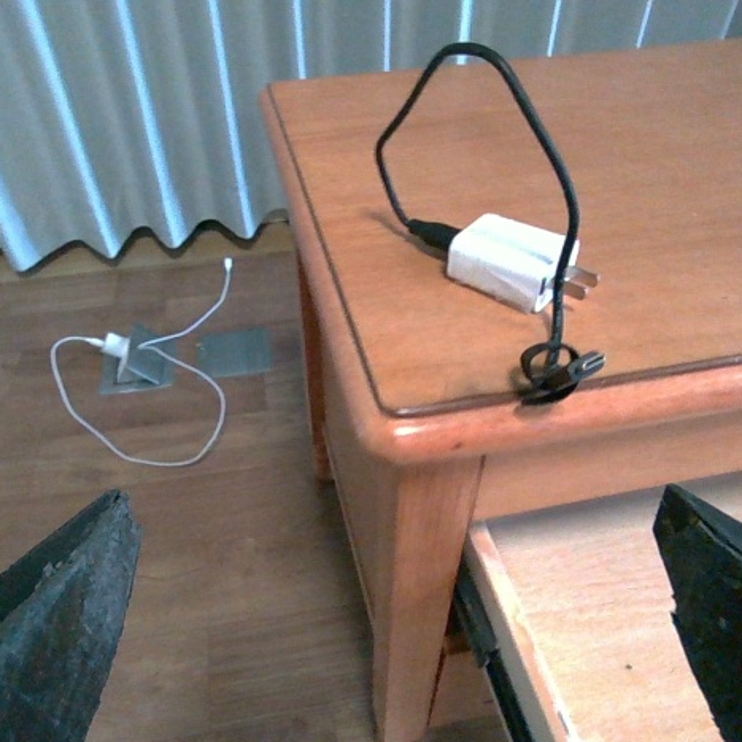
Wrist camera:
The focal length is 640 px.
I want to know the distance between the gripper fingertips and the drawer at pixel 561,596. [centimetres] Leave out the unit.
34.4

